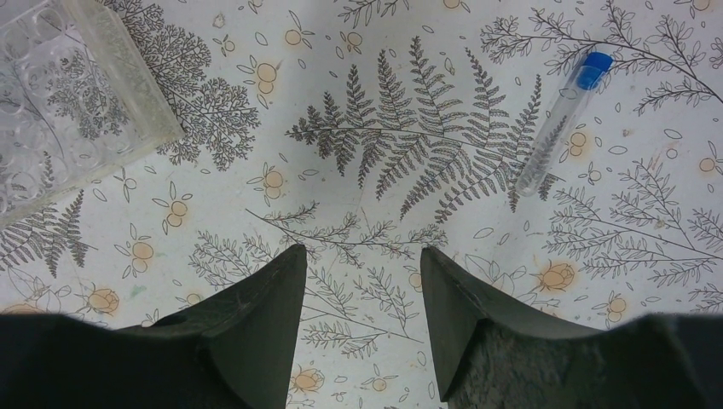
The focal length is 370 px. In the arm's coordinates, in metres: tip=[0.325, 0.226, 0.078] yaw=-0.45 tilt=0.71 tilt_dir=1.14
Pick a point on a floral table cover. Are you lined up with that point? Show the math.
Floral table cover: pixel (360, 106)
Going straight down, the gripper lands at: (366, 219)
Offset right in the picture ≈ -0.002 m
Offset up in the picture ≈ 0.064 m
Picture right, in the arm's axes = (cos(yaw), sin(yaw)) = (cos(-0.45), sin(-0.45)) = (0.900, -0.435)
Picture up, in the arm's axes = (-sin(yaw), cos(yaw)) = (0.435, 0.900)
Move = offset right × picture right + offset up × picture up = -0.002 × (0.900, -0.435) + 0.064 × (0.435, 0.900) = (0.026, 0.058) m
Target = tip + move = (0.325, 0.226) + (0.026, 0.058) = (0.351, 0.284) m
Distance to move = √(0.026² + 0.058²) = 0.064 m
Lined up (within 0.02 m)? 0.064 ≥ 0.02, so no
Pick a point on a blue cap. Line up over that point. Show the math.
Blue cap: pixel (598, 61)
Going straight down, the gripper lands at: (366, 219)
Offset right in the picture ≈ 0.124 m
Offset up in the picture ≈ 0.086 m
Picture right, in the arm's axes = (cos(yaw), sin(yaw)) = (cos(-0.45), sin(-0.45)) = (0.900, -0.435)
Picture up, in the arm's axes = (-sin(yaw), cos(yaw)) = (0.435, 0.900)
Move = offset right × picture right + offset up × picture up = 0.124 × (0.900, -0.435) + 0.086 × (0.435, 0.900) = (0.149, 0.023) m
Target = tip + move = (0.325, 0.226) + (0.149, 0.023) = (0.474, 0.249) m
Distance to move = √(0.149² + 0.023²) = 0.151 m
Lined up to begin with (within 0.02 m)? 0.151 ≥ 0.02, so no
